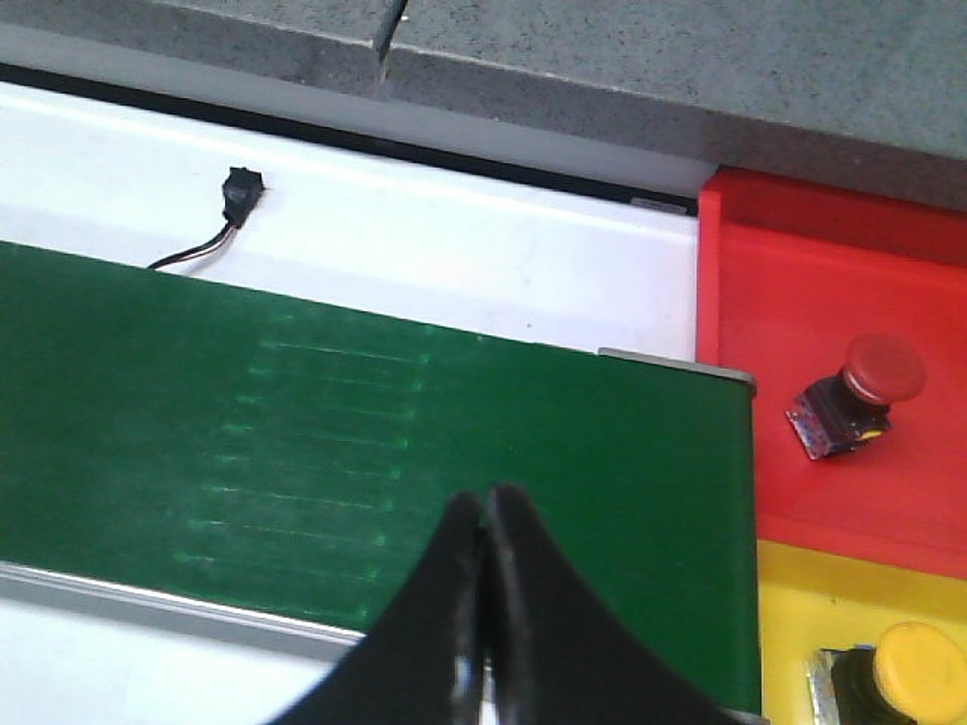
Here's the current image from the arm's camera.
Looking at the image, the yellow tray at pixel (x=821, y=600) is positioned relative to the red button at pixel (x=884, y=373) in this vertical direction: down.
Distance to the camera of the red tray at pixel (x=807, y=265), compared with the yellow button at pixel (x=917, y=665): farther.
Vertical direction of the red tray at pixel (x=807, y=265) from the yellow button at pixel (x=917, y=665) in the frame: up
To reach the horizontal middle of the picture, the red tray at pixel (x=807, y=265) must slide left.
